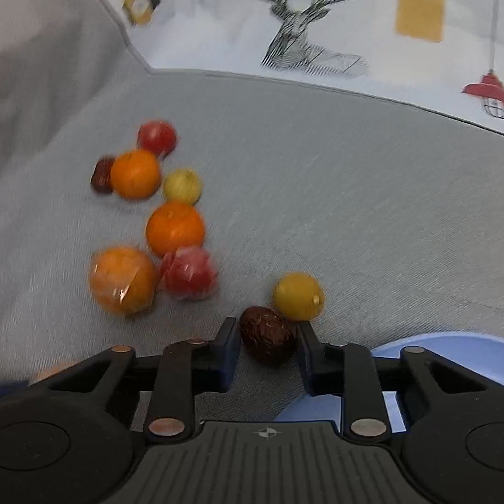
<question>If the blue plate at pixel (501, 366) were nudged away from the picture's centre line, which way would it travel, left or right?</question>
<answer>right</answer>
<question>If you read the photo like a line of English text, does the blue plate at pixel (501, 366) come after or before the middle?</question>
<answer>after</answer>
